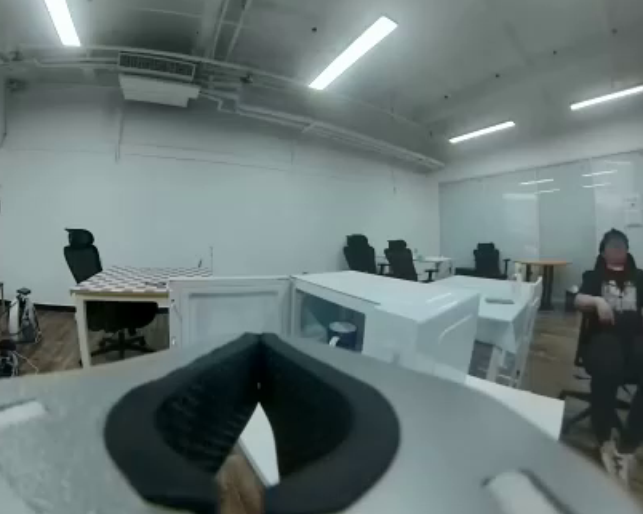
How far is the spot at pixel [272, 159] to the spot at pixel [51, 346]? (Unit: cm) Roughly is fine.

390 centimeters

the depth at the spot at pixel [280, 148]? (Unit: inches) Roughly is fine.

147 inches

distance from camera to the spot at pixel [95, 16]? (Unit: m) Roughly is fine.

1.08 meters

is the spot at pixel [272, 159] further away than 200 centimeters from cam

yes

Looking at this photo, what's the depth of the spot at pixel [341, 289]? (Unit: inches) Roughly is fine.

26 inches

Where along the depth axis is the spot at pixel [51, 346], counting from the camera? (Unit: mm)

1434 millimeters

